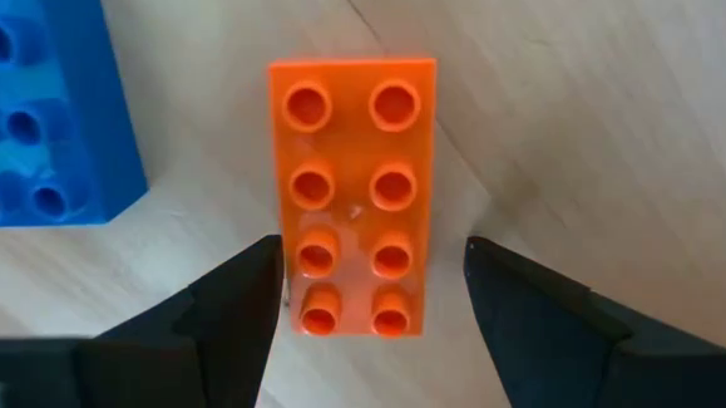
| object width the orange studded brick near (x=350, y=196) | 3.3 centimeters. |
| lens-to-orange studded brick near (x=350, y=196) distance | 8.8 centimeters. |
